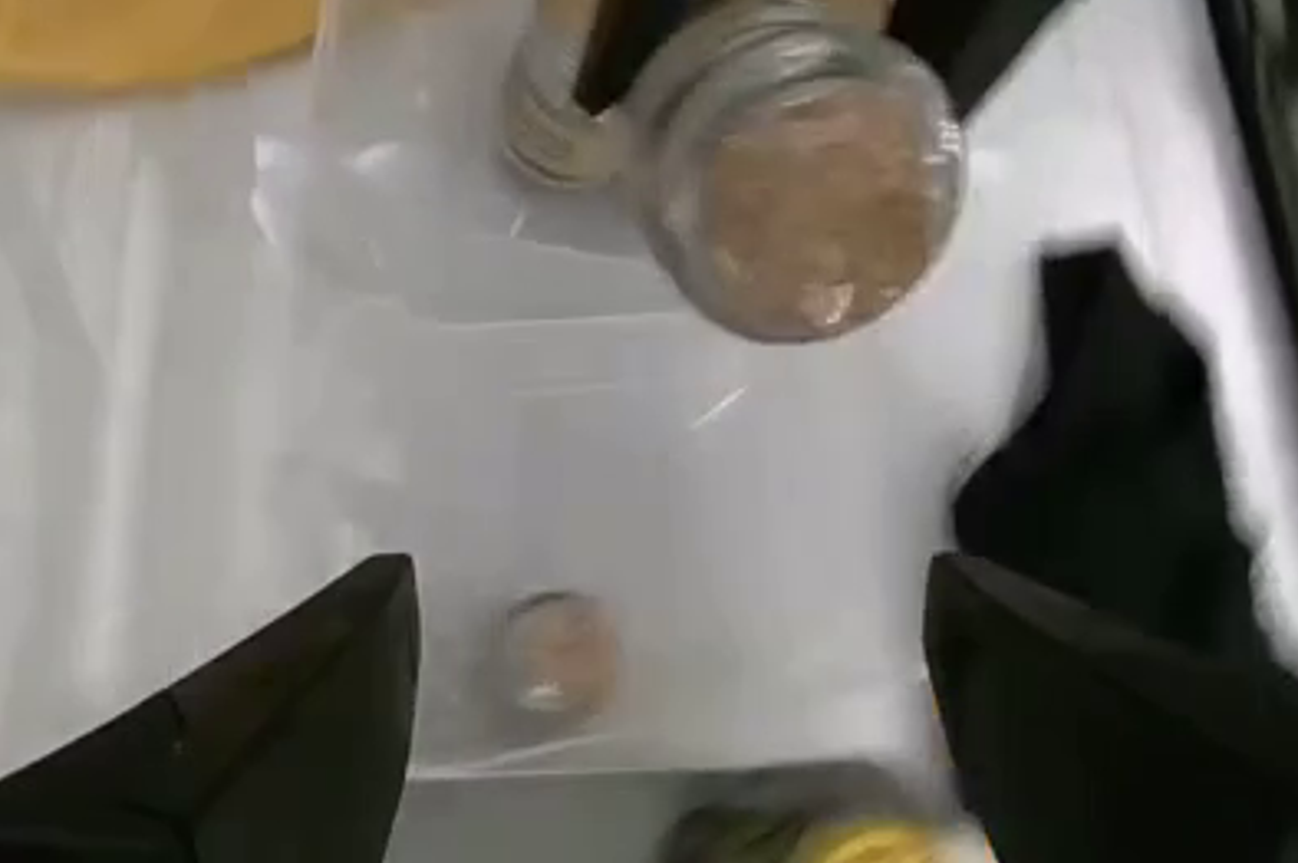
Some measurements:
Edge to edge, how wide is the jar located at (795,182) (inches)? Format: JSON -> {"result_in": 1.7}
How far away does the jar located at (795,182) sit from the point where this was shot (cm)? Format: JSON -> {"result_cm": 12.1}
